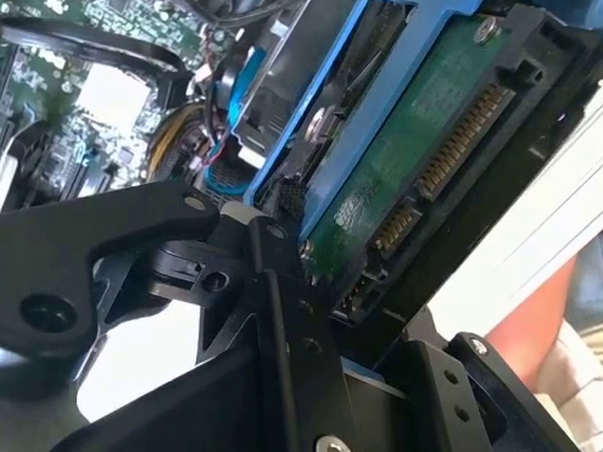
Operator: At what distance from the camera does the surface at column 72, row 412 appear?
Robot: 6.5 cm
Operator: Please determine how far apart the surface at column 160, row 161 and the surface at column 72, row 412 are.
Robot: 28.4 cm
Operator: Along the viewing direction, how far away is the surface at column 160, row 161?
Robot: 33.3 cm
